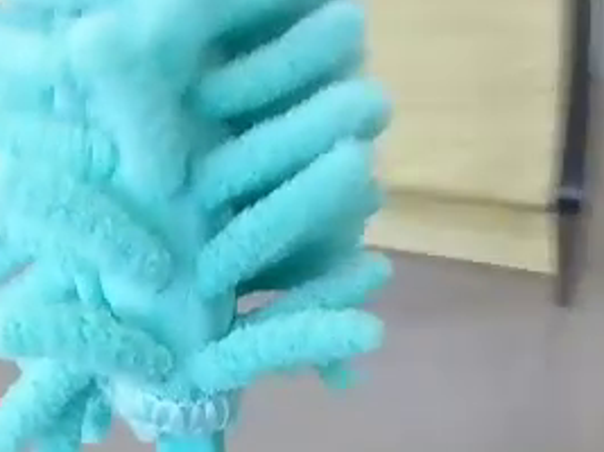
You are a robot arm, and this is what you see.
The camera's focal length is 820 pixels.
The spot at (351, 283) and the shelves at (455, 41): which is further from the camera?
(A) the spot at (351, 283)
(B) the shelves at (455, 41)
(B) the shelves at (455, 41)
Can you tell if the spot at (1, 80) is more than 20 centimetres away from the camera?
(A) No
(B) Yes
(A) No
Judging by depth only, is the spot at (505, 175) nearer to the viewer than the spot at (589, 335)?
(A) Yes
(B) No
(A) Yes
